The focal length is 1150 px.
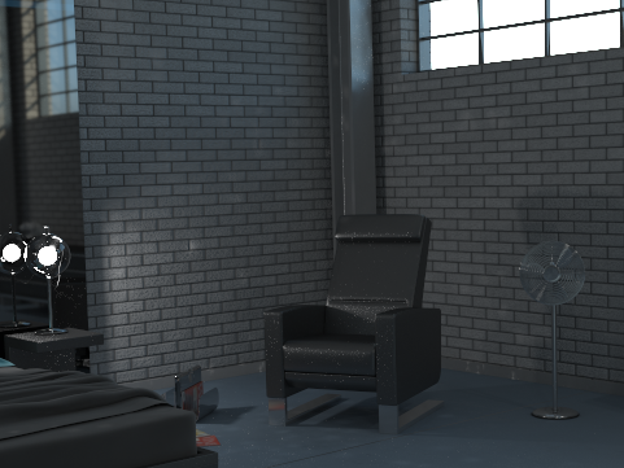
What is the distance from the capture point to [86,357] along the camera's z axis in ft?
22.3

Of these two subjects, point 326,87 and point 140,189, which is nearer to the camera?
point 140,189

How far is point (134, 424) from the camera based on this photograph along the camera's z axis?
14.4 feet

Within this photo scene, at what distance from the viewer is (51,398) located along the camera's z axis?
4723 mm

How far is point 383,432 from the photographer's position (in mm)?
5901

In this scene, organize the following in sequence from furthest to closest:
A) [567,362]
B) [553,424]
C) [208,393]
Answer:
1. [567,362]
2. [208,393]
3. [553,424]

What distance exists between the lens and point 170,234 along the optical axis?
7351 millimetres

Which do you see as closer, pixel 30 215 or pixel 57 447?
pixel 57 447

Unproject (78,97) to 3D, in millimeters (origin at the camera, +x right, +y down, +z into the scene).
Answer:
(-1399, -815, 6911)

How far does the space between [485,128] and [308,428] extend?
2.42 metres

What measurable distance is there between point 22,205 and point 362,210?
2.46 m

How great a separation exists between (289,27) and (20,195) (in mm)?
2385

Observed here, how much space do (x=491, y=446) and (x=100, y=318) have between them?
8.76 feet

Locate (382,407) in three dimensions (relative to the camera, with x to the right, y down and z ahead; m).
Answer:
(0.36, 0.89, 5.90)

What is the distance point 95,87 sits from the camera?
6.98 meters

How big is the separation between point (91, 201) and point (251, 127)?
131 centimetres

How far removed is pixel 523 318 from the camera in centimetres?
723

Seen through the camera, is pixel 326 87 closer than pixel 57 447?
No

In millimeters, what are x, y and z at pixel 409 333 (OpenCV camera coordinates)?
(508, 522, 5999)

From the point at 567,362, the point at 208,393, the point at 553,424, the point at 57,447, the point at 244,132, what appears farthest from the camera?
the point at 244,132

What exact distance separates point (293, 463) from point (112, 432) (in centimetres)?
128

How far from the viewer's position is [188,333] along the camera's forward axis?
294 inches

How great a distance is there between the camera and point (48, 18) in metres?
6.61
